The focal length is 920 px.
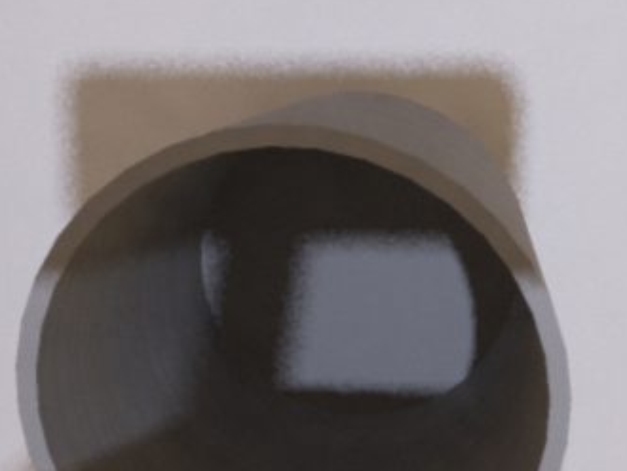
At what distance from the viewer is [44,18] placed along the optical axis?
0.22 m

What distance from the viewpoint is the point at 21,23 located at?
8.73 inches

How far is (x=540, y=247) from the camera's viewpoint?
0.697 ft

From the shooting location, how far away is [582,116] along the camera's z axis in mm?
205

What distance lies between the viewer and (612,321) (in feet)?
0.70

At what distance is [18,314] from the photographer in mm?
237

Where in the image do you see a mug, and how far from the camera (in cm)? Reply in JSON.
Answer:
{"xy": [295, 340], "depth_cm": 22.2}

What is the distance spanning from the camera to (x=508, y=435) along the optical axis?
160 mm

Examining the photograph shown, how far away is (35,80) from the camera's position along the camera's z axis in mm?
224
